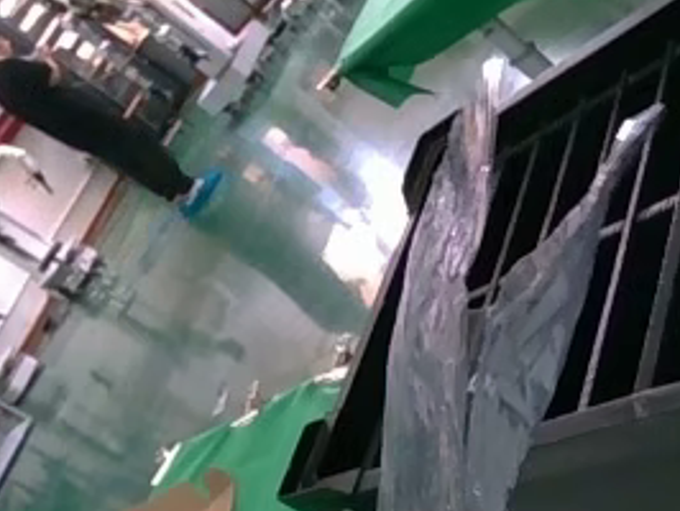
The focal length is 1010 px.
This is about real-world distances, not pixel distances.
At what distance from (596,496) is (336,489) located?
0.524 ft

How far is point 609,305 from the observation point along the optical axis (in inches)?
20.78

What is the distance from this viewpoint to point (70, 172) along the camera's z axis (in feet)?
26.065

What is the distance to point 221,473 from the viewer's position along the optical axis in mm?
1231

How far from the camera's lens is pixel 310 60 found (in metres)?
5.931

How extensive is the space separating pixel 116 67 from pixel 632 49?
6.912 metres

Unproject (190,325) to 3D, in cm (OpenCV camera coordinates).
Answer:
(-72.0, 34.7, 489.8)

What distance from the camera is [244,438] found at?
1275 millimetres

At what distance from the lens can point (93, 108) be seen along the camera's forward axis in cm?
570.5

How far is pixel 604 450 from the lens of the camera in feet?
1.433

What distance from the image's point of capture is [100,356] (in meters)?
6.199

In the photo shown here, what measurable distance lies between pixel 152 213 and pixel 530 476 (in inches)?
272.71

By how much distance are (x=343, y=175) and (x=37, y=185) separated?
4.202 m

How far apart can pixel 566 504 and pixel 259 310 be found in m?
3.692

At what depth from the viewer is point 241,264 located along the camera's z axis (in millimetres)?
4776

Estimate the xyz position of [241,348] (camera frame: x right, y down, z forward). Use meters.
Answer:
(-0.397, 0.383, 4.085)

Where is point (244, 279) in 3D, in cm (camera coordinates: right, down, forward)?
(-42.9, 11.8, 457.9)
